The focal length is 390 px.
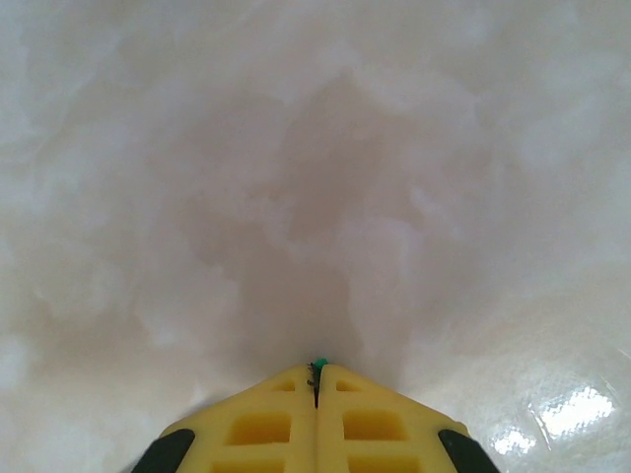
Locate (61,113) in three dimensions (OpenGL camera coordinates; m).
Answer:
(-0.062, 0.031, -0.094)

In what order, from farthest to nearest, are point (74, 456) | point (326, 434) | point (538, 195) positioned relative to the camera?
point (74, 456) → point (538, 195) → point (326, 434)

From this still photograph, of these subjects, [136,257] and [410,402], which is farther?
[136,257]

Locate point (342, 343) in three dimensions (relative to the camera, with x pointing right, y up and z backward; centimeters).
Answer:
(0.7, -2.5, -9.4)

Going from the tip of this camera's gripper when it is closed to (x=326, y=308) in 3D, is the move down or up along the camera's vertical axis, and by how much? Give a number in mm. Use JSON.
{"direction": "up", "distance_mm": 19}

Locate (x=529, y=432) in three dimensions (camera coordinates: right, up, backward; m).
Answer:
(0.052, -0.046, -0.093)

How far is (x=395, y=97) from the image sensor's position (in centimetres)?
8.5

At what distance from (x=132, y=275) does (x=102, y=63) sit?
0.169ft

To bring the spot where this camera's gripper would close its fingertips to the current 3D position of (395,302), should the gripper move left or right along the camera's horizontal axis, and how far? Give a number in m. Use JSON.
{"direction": "right", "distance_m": 0.018}

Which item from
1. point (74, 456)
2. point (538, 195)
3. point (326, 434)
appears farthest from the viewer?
point (74, 456)

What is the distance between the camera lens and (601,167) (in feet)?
0.272

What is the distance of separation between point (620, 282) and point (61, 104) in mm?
137

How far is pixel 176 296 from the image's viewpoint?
0.097 metres

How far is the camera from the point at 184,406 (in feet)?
0.331

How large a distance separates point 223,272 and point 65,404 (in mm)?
60

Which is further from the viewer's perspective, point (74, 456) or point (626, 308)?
point (74, 456)

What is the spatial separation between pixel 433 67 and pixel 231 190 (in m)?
0.053

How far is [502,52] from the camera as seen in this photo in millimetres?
82

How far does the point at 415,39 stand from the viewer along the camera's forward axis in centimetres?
8.3

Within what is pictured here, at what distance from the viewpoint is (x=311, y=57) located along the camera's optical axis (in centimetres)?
8.6

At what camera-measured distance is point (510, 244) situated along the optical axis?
87 mm

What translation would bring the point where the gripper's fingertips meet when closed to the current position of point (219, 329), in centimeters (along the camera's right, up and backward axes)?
(-2.5, 1.3, -0.4)

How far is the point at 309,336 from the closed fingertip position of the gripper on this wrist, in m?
0.012

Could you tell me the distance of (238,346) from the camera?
0.097m

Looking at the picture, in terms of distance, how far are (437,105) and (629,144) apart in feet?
0.136

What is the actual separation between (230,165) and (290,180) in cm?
1.5

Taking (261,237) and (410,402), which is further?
(261,237)
